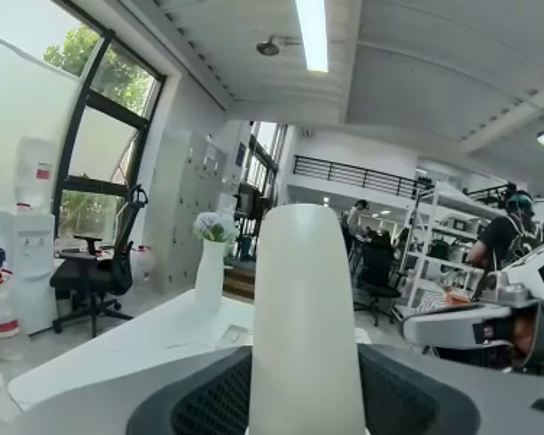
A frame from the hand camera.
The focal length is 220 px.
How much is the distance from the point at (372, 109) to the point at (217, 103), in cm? 232.3 centimeters
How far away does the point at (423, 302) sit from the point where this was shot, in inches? 73.2 inches
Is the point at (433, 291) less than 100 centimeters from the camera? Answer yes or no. No
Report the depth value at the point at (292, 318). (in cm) 9.1 centimeters
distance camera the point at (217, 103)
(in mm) 3334 millimeters
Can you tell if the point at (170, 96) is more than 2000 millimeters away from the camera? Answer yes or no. Yes
